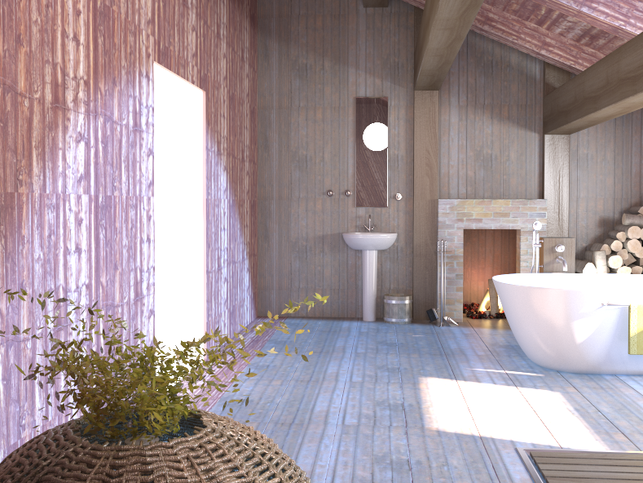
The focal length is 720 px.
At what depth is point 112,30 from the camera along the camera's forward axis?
3835mm

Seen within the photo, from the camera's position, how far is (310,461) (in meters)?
3.52

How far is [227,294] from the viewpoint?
21.7 feet

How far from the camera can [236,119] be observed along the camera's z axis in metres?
6.91

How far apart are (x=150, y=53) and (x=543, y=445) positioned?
3.20m

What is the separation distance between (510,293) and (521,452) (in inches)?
76.2

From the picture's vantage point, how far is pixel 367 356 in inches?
233

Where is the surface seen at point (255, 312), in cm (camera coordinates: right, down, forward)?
(-72, 78, 793)

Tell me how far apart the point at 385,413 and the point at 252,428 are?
8.94ft

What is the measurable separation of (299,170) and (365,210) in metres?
0.85

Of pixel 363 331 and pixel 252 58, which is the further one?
pixel 252 58

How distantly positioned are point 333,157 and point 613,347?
12.3ft

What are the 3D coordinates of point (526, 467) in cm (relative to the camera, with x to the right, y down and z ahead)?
(97, 106, 344)

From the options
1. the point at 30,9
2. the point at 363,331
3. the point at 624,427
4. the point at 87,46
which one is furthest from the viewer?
the point at 363,331

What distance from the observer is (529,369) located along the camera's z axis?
18.1ft

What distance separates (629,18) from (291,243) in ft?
13.3

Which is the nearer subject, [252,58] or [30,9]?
[30,9]

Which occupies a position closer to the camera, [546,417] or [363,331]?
[546,417]

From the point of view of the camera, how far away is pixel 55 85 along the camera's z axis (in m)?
3.20

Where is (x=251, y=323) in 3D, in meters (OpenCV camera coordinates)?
(-0.74, 0.86, 7.59)

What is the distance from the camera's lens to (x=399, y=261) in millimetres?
7912

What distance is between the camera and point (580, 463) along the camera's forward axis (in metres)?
3.48

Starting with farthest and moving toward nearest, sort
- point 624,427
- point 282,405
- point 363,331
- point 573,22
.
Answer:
point 363,331, point 573,22, point 282,405, point 624,427
